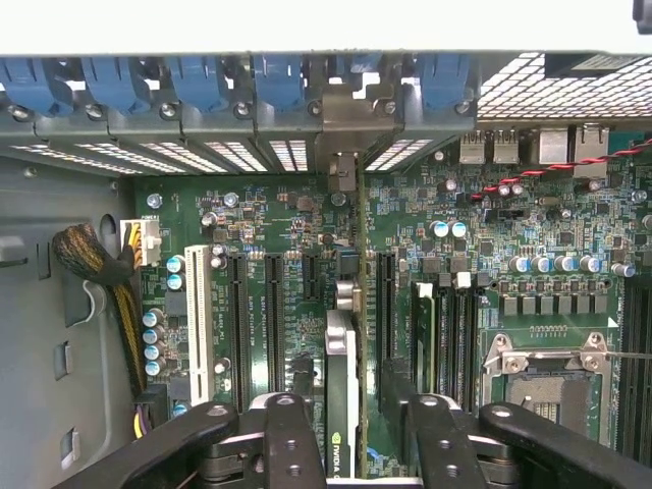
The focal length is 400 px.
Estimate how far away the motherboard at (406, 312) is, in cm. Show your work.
Real size ≈ 27.2 cm
Edges: (144, 334), (624, 294)
Size in pixels = √((624 - 144)² + (334 - 294)²) = 482 px
Distance from the camera = focal length × real size / size in pixels = 400 × 27.2 / 482 = 22.6 cm
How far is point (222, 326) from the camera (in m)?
0.224
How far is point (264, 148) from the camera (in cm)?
13.8
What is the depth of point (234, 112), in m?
0.109
